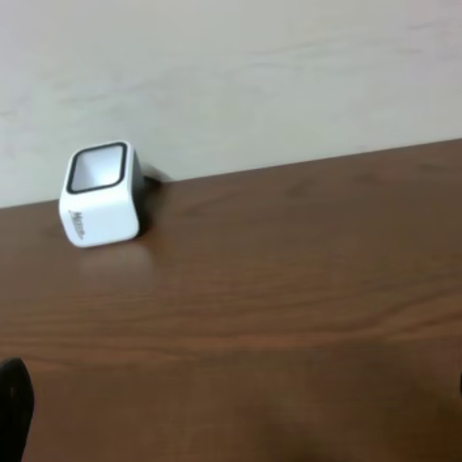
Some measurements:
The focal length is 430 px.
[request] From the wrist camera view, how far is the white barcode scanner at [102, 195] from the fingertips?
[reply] 39.3 centimeters.
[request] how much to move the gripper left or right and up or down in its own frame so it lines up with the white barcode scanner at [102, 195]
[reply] Left 14.6 centimeters, down 8.0 centimeters.
